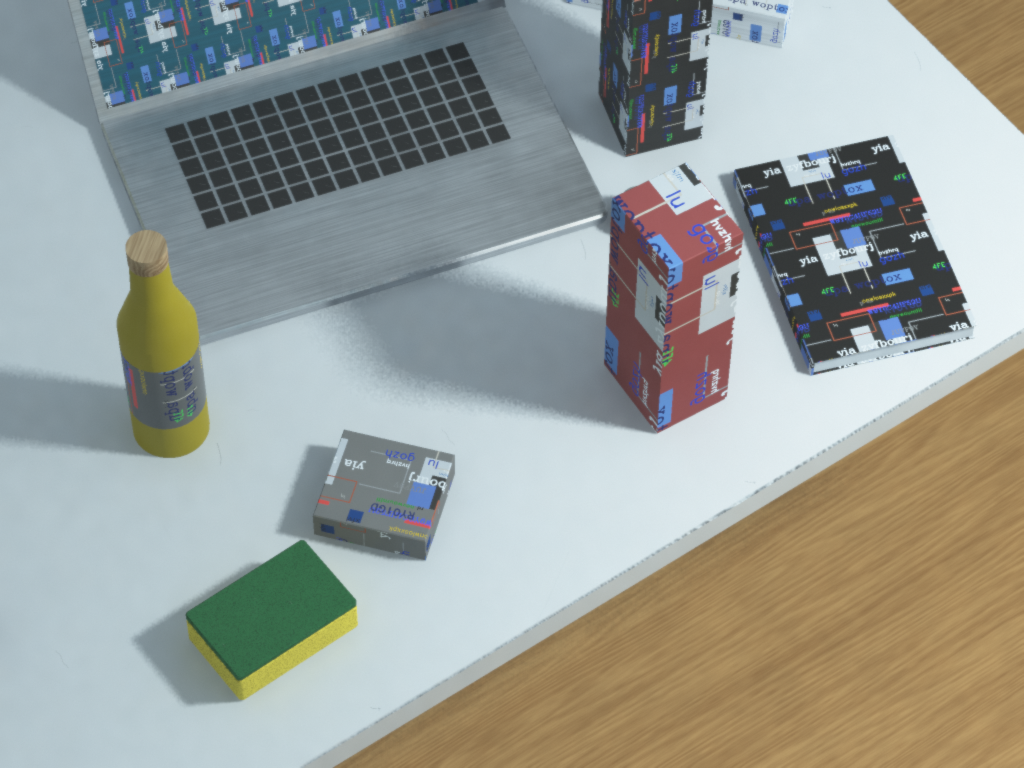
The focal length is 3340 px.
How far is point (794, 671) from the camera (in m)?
3.18
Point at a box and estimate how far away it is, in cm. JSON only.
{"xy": [384, 494], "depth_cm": 253.6}
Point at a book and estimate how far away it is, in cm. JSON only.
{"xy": [853, 255], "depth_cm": 268.0}
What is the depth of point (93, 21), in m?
2.73
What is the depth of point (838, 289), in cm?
266.1
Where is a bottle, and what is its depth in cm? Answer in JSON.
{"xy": [161, 354], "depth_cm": 247.4}
